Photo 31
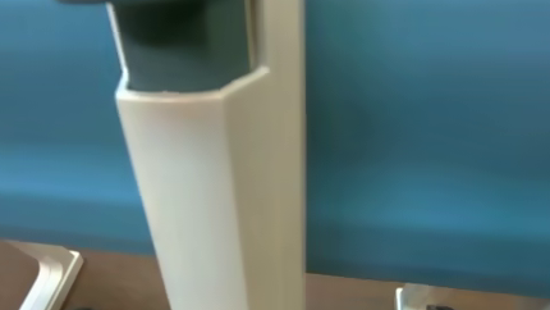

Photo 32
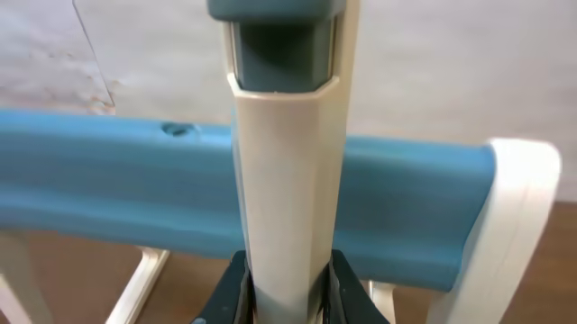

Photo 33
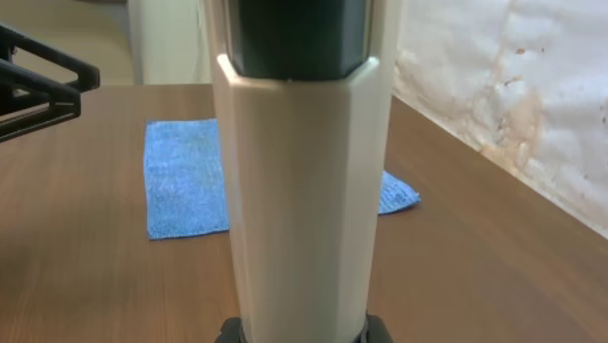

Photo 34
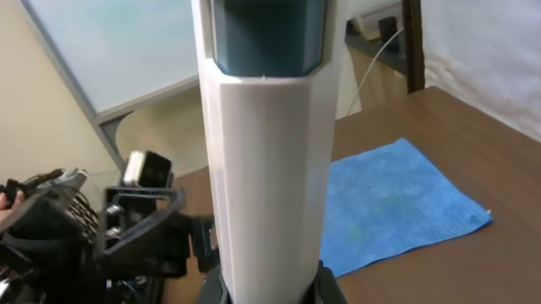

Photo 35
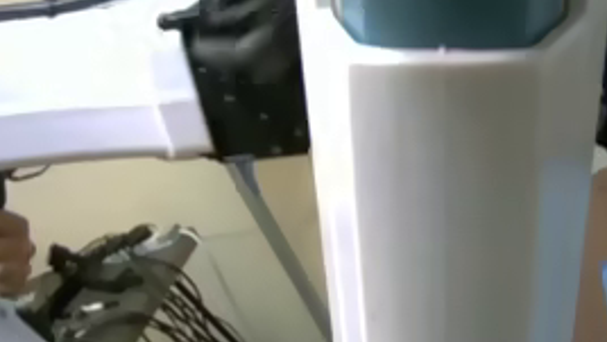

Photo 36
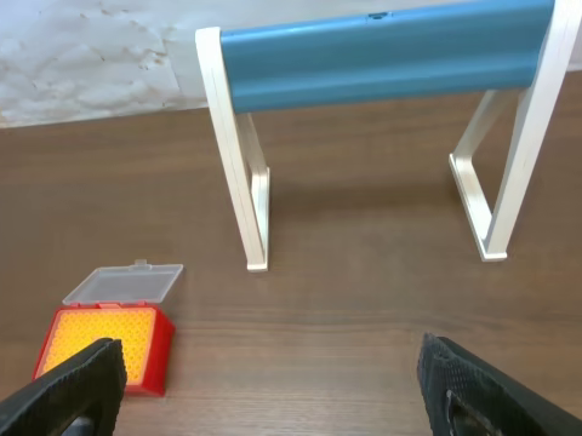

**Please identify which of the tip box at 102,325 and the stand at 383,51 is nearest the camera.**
The stand, I think.

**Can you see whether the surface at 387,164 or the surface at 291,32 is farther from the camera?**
The surface at 387,164 lies farther out.

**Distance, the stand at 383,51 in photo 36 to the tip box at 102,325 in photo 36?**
38.9cm or so.

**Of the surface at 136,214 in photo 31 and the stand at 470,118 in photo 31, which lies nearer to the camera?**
The stand at 470,118 in photo 31 is nearer.

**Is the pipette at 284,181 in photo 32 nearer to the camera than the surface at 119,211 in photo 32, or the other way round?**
That would be the pipette at 284,181 in photo 32.

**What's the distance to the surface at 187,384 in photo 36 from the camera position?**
Somewhere near 43.3cm.

